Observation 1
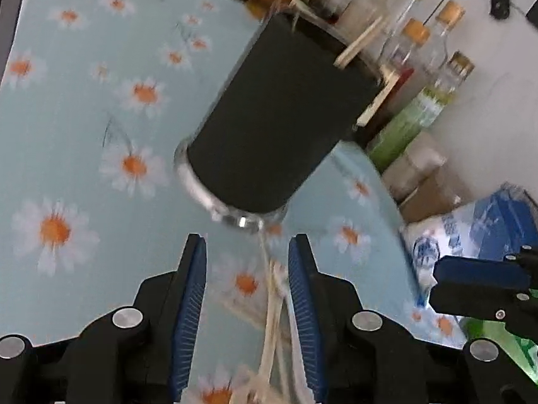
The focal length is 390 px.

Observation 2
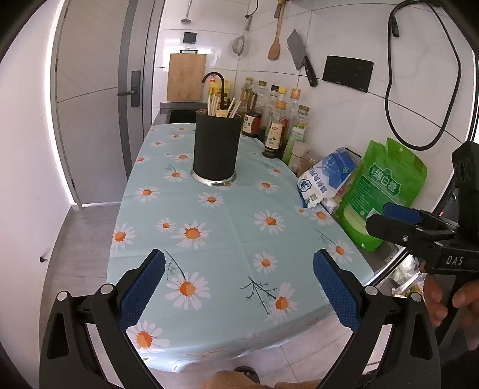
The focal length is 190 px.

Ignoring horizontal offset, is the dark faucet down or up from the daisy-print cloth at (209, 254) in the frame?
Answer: up
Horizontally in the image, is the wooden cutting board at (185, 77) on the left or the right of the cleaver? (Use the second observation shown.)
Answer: left
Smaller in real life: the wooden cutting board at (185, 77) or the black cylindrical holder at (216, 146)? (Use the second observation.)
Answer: black cylindrical holder
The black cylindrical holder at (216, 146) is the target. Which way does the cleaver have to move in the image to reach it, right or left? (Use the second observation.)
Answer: left
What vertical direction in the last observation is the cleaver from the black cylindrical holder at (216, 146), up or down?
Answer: up
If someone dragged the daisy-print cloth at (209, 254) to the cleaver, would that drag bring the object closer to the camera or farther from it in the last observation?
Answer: farther
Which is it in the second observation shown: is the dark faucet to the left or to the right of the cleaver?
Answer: left
